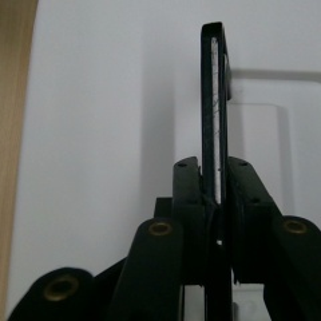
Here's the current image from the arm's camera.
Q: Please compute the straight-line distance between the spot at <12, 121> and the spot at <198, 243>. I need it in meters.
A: about 0.265 meters
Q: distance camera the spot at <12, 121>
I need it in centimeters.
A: about 28.8 centimeters
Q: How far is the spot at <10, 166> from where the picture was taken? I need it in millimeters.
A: about 279 millimeters
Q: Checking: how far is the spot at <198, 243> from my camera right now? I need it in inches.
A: about 3.0 inches
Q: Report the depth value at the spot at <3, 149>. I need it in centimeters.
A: about 28.3 centimeters
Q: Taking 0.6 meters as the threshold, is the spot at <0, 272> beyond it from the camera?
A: nope
